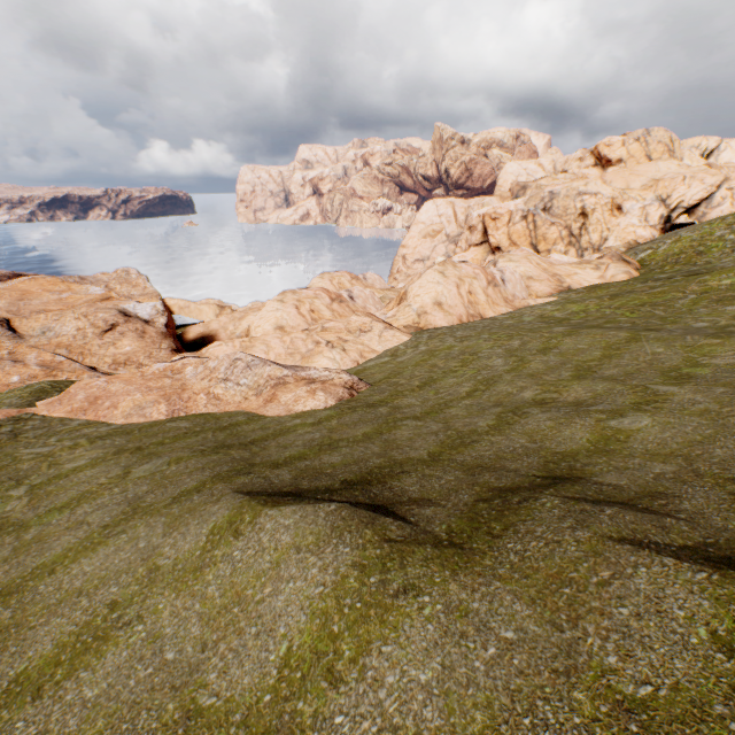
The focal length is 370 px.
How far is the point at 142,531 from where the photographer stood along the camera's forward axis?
317 inches

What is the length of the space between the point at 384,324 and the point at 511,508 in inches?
987

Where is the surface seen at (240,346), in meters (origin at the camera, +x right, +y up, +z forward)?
(-9.48, 1.59, 27.45)

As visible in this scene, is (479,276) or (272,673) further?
(479,276)

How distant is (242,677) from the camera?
4438mm

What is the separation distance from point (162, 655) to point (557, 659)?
5104mm

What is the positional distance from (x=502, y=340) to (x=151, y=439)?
773 inches

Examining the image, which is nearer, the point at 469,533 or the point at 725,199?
the point at 469,533

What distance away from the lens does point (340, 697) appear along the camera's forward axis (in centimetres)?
384

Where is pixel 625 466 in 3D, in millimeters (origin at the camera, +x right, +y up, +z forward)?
(5821, -2243, 8297)

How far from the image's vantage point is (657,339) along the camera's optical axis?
18000mm

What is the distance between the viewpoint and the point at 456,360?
2194 cm

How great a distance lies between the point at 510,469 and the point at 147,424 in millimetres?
16315

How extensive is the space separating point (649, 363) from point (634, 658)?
15.5 meters

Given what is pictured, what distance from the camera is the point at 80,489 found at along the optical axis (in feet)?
36.9

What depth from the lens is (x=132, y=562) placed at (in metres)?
7.19

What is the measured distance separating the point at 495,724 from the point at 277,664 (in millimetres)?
2533

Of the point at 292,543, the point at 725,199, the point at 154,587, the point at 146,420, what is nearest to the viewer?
the point at 292,543

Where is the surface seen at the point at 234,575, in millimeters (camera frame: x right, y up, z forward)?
(-2085, -3277, 5777)

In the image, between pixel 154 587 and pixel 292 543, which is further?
pixel 154 587

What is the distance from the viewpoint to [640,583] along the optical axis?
4.10 meters

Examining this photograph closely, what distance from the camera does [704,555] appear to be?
4.57 metres

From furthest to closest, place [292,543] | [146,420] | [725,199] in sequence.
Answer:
1. [725,199]
2. [146,420]
3. [292,543]
